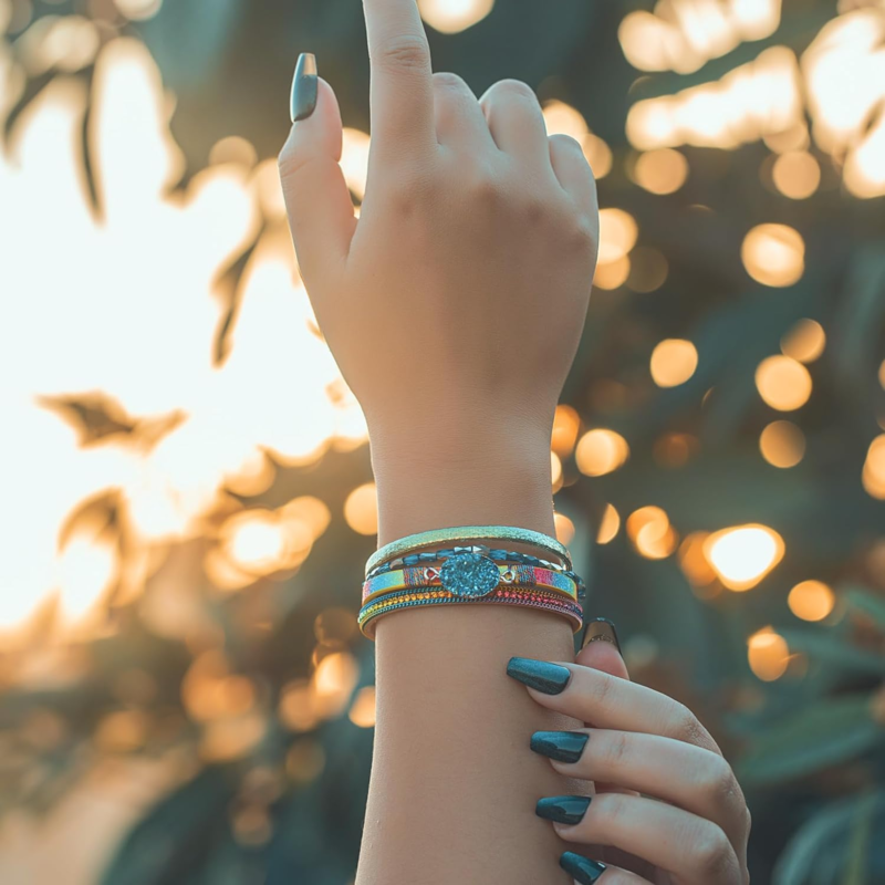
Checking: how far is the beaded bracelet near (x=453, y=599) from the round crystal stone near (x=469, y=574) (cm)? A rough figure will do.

approximately 1 cm

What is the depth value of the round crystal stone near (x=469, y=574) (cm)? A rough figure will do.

approximately 47 cm

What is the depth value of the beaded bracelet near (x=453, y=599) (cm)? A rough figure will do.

approximately 48 cm

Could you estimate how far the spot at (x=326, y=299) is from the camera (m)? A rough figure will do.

approximately 0.50 m

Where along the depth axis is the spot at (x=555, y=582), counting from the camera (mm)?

approximately 491 mm

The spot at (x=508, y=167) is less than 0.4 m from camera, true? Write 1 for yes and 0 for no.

0

